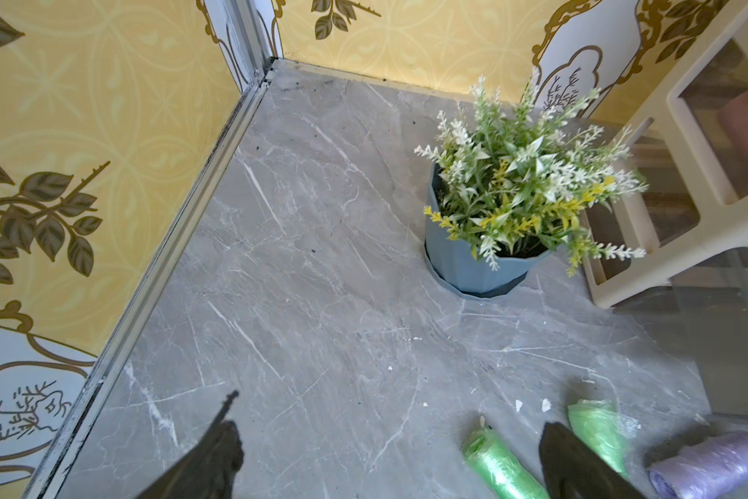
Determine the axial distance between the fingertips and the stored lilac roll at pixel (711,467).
108 mm.
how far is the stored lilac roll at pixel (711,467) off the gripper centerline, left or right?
295 mm to the right.
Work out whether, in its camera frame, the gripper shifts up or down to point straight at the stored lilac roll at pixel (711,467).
Down.
